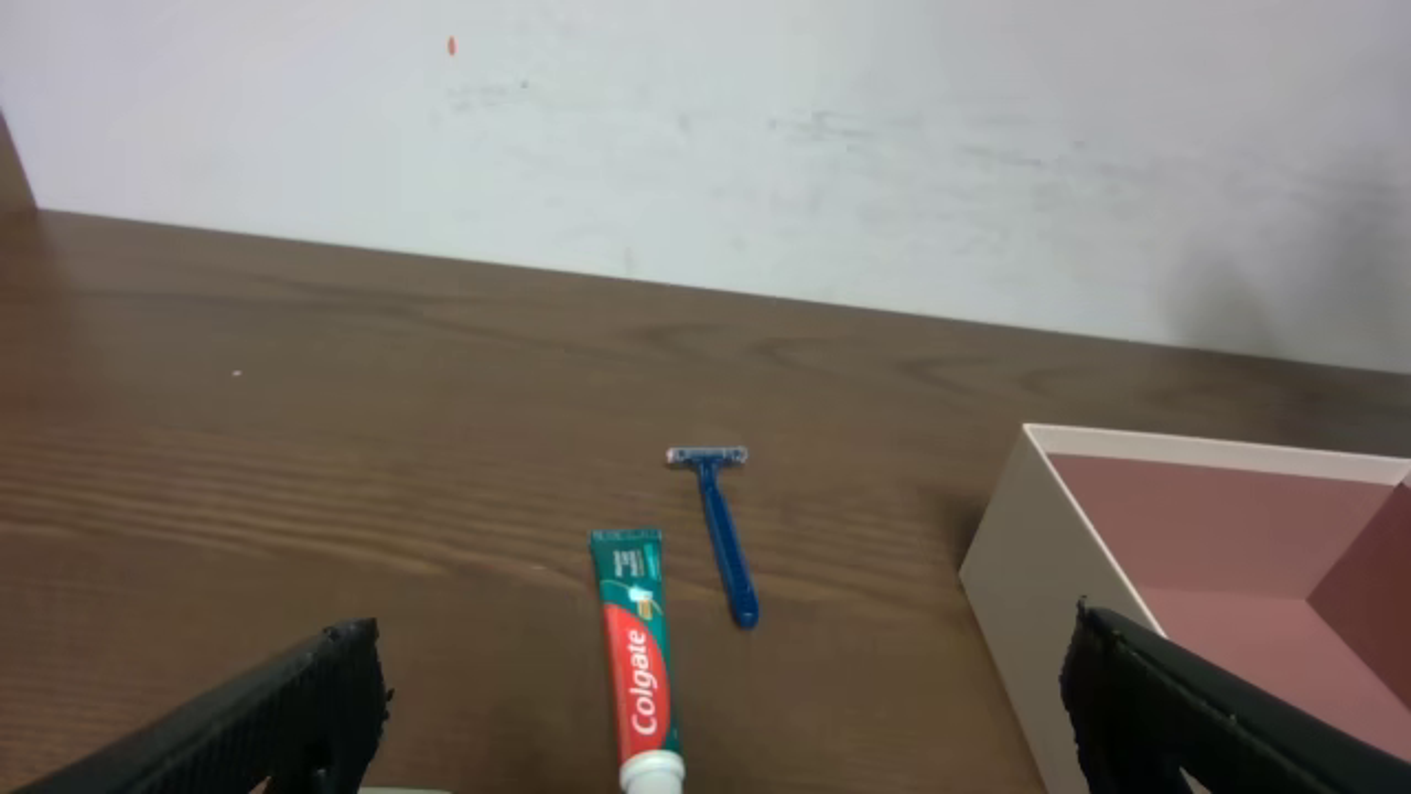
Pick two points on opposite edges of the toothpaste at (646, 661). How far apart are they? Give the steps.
True span ~ 2.2 cm
Edge pixels: (612, 665), (669, 659)
Apparent span = sqrt((669 - 612)**2 + (665 - 659)**2) = 57 px
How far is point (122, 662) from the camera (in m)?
0.262
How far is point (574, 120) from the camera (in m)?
0.548
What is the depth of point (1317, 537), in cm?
33.9
